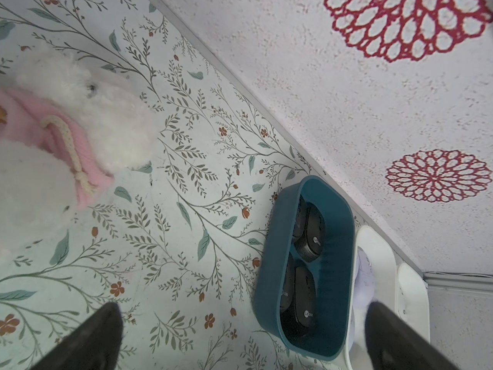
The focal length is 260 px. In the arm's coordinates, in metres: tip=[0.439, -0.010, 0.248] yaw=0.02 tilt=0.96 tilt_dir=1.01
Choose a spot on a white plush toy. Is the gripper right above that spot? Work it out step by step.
White plush toy: at (7, 157)
Going straight down, the gripper lands at: (108, 272)
Offset right in the image ≈ -0.083 m
Offset up in the image ≈ 0.061 m
Image right, in the arm's axes = (cos(yaw), sin(yaw)) = (cos(0.02), sin(0.02)) = (1.000, 0.020)
Image up, in the arm's axes = (-sin(yaw), cos(yaw)) = (-0.020, 1.000)
Move = offset right × image right + offset up × image up = -0.083 × (1.000, 0.020) + 0.061 × (-0.020, 1.000) = (-0.084, 0.059) m
Goal = tip + move = (0.439, -0.010) + (-0.084, 0.059) = (0.355, 0.049) m
Length of the move = √((-0.084)² + 0.059²) = 0.103 m
Lined up (within 0.02 m)? 0.103 ≥ 0.02, so no
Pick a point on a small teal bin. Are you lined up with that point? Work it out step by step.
Small teal bin: at (322, 343)
Going straight down, the gripper lands at: (108, 272)
Offset right in the image ≈ 0.308 m
Offset up in the image ≈ -0.109 m
Image right, in the arm's axes = (cos(yaw), sin(yaw)) = (cos(0.02), sin(0.02)) = (1.000, 0.020)
Image up, in the arm's axes = (-sin(yaw), cos(yaw)) = (-0.020, 1.000)
Move = offset right × image right + offset up × image up = 0.308 × (1.000, 0.020) + (-0.109) × (-0.020, 1.000) = (0.310, -0.103) m
Goal = tip + move = (0.439, -0.010) + (0.310, -0.103) = (0.749, -0.113) m
Length of the move = √(0.310² + (-0.103)²) = 0.327 m
Lined up (within 0.02 m)? 0.327 ≥ 0.02, so no
